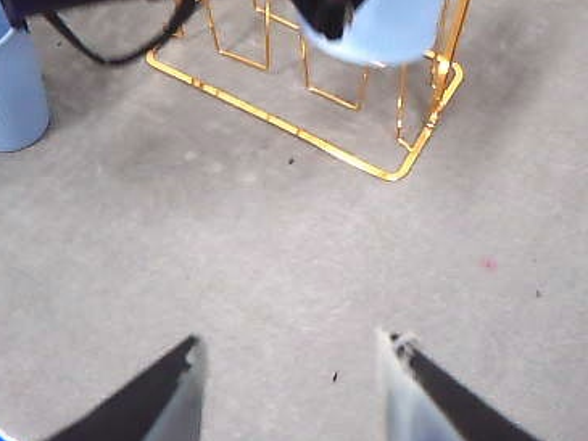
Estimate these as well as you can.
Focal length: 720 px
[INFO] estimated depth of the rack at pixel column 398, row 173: 520 mm
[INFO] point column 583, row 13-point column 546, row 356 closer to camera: point column 546, row 356
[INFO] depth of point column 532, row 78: 565 mm
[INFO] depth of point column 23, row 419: 430 mm
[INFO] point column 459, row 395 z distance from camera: 107 mm
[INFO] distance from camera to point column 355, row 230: 498 mm
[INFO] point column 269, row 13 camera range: 588 mm
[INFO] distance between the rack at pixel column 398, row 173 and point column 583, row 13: 228 mm
